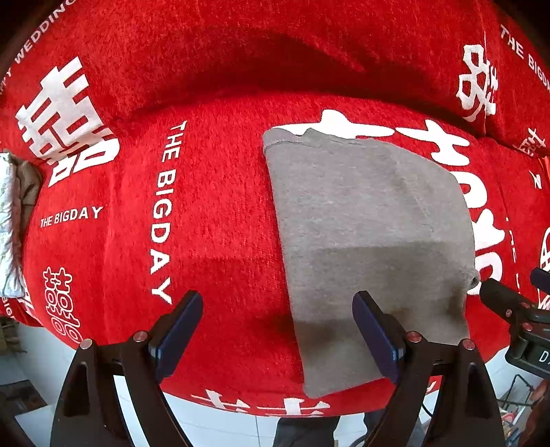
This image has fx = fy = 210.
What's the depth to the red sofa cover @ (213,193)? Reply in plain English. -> The photo places the red sofa cover @ (213,193) at a depth of 274 millimeters.
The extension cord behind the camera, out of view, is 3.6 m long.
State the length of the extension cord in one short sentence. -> The extension cord is 3.6 m long.
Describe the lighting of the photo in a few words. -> Bright and fairly even
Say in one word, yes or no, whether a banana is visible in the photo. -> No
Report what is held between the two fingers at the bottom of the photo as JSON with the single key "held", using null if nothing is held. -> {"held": null}
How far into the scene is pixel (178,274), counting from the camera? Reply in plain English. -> Pixel (178,274) has a depth from the camera of 250 millimeters.
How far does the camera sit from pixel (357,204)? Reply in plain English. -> Pixel (357,204) sits 201 millimeters from the camera.
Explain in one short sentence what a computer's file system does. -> A file system organises how data is stored and found on a drive.
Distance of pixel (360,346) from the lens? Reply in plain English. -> The range from the camera to pixel (360,346) is 171 millimeters.
